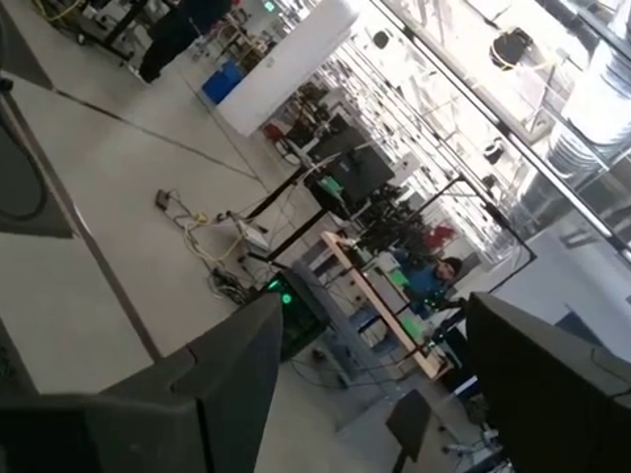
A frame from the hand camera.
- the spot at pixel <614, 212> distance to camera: 341.8 cm.
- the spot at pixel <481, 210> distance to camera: 368.4 cm.
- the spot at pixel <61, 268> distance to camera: 207.7 cm.
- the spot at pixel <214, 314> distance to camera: 284.7 cm.
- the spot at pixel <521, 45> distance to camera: 313.7 cm.
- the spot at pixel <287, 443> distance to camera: 247.5 cm.
